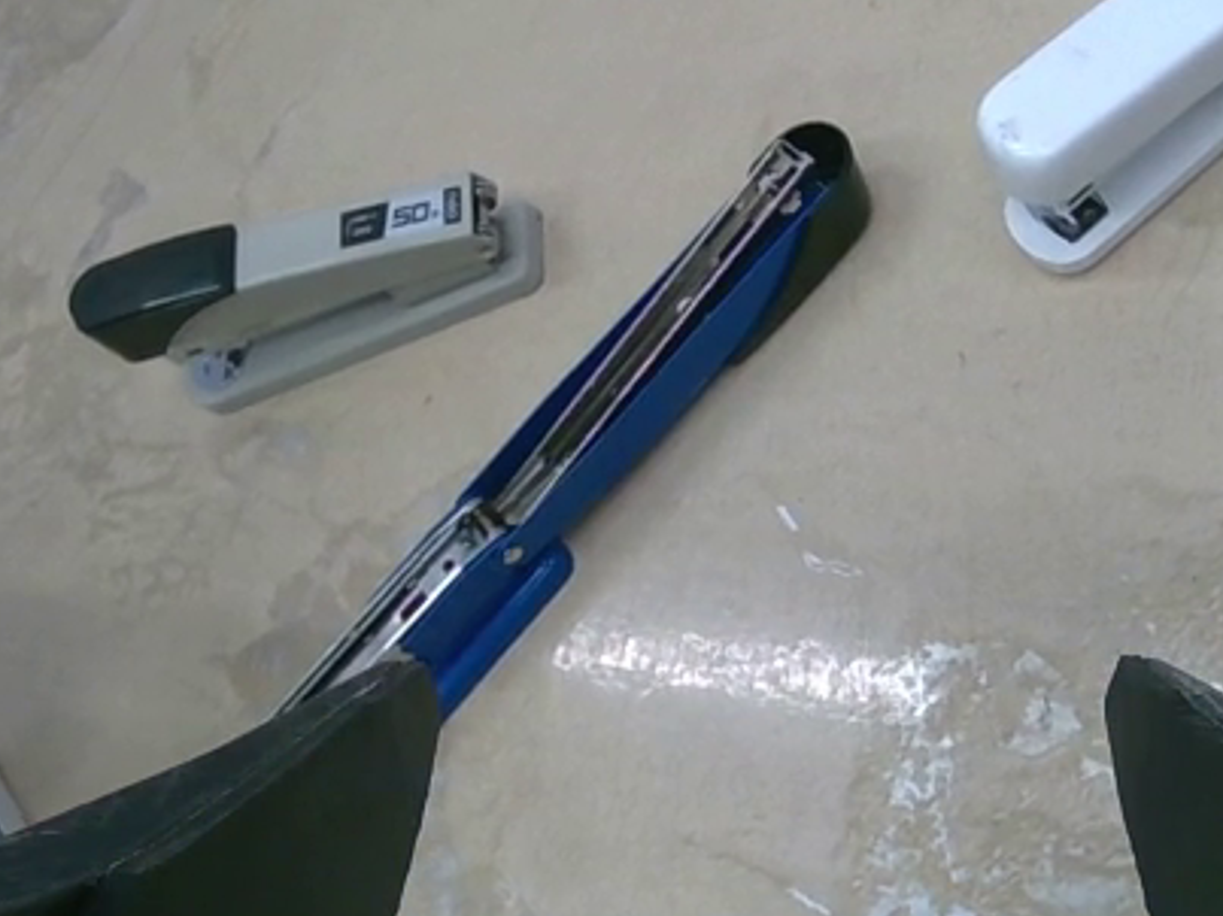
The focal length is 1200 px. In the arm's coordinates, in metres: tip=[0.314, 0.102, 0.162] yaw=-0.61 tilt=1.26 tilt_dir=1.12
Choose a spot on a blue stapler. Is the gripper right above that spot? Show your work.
Blue stapler: at (641, 414)
Where the gripper would land: (1050, 815)
Gap right in the picture ≈ -0.097 m
Gap up in the picture ≈ 0.109 m
Picture right, in the arm's axes = (cos(yaw), sin(yaw)) = (cos(-0.61), sin(-0.61)) = (0.820, -0.573)
Picture up, in the arm's axes = (-sin(yaw), cos(yaw)) = (0.573, 0.820)
Move = gap right × picture right + gap up × picture up = -0.097 × (0.820, -0.573) + 0.109 × (0.573, 0.820) = (-0.017, 0.145) m
Target = tip + move = (0.314, 0.102) + (-0.017, 0.145) = (0.297, 0.247) m
Length of the move = √((-0.017)² + 0.145²) = 0.146 m
Lined up (within 0.02 m)? 0.146 ≥ 0.02, so no
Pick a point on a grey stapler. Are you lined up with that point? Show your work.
Grey stapler: at (317, 277)
Where the gripper would land: (1050, 815)
Gap right in the picture ≈ -0.202 m
Gap up in the picture ≈ 0.166 m
Picture right, in the arm's axes = (cos(yaw), sin(yaw)) = (cos(-0.61), sin(-0.61)) = (0.820, -0.573)
Picture up, in the arm's axes = (-sin(yaw), cos(yaw)) = (0.573, 0.820)
Move = gap right × picture right + gap up × picture up = -0.202 × (0.820, -0.573) + 0.166 × (0.573, 0.820) = (-0.071, 0.252) m
Target = tip + move = (0.314, 0.102) + (-0.071, 0.252) = (0.243, 0.354) m
Length of the move = √((-0.071)² + 0.252²) = 0.262 m
Lined up (within 0.02 m)? 0.262 ≥ 0.02, so no
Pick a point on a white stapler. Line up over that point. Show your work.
White stapler: at (1191, 59)
Where the gripper would land: (1050, 815)
Gap right in the picture ≈ 0.055 m
Gap up in the picture ≈ 0.155 m
Picture right, in the arm's axes = (cos(yaw), sin(yaw)) = (cos(-0.61), sin(-0.61)) = (0.820, -0.573)
Picture up, in the arm's axes = (-sin(yaw), cos(yaw)) = (0.573, 0.820)
Move = gap right × picture right + gap up × picture up = 0.055 × (0.820, -0.573) + 0.155 × (0.573, 0.820) = (0.134, 0.096) m
Target = tip + move = (0.314, 0.102) + (0.134, 0.096) = (0.448, 0.198) m
Length of the move = √(0.134² + 0.096²) = 0.165 m
Lined up before the move (within 0.02 m)? 0.165 ≥ 0.02, so no
